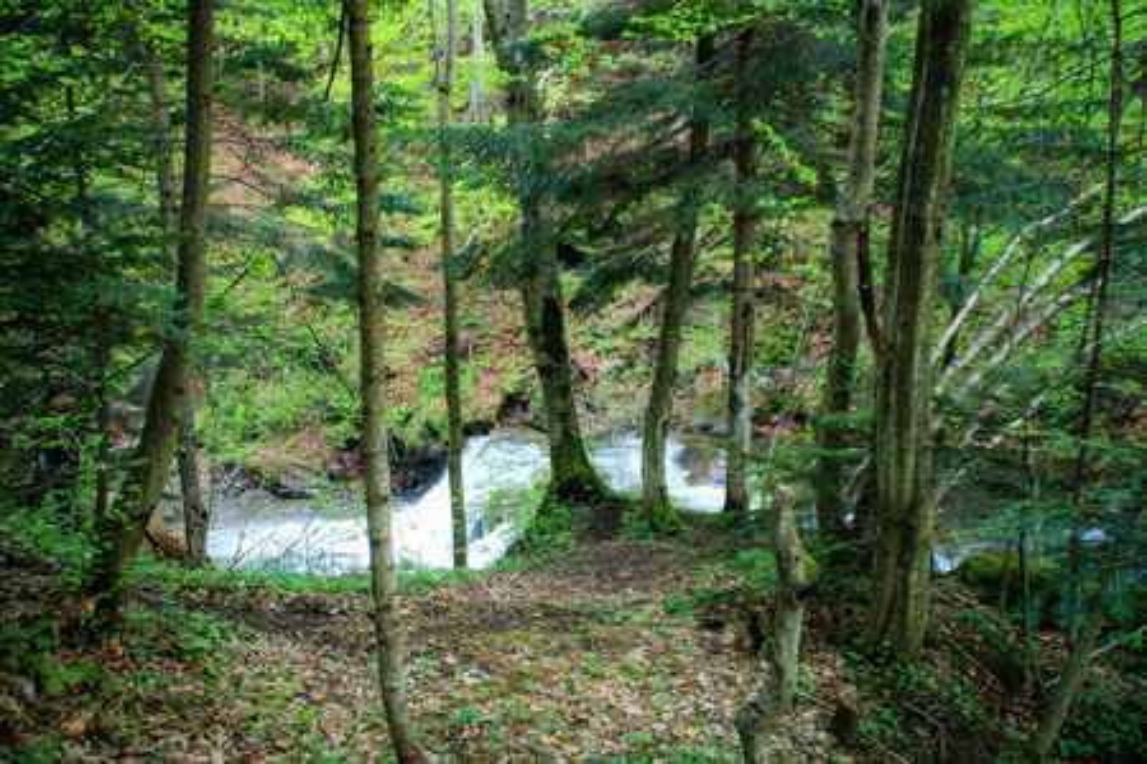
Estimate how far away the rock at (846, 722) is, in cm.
388.5
